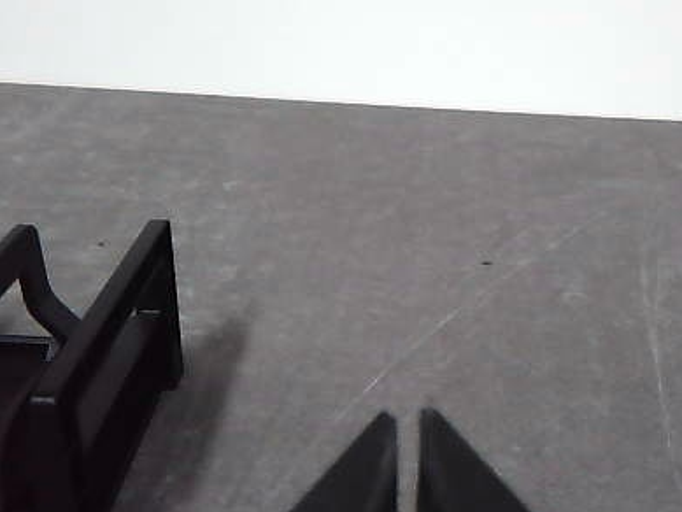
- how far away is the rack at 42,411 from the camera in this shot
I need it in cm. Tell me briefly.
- Approximately 23.1cm.
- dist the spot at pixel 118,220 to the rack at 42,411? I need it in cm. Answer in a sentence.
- I'd say 28.1cm.
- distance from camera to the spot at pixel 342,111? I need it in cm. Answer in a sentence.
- It's 70.5cm away.
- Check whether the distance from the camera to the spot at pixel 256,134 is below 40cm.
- No
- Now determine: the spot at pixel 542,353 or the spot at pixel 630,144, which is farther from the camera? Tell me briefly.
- The spot at pixel 630,144, I'd say.
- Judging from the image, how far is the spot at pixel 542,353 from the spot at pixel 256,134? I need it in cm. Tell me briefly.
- Approximately 33.9cm.
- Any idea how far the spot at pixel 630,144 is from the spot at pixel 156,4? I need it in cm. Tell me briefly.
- Estimated: 42.5cm.
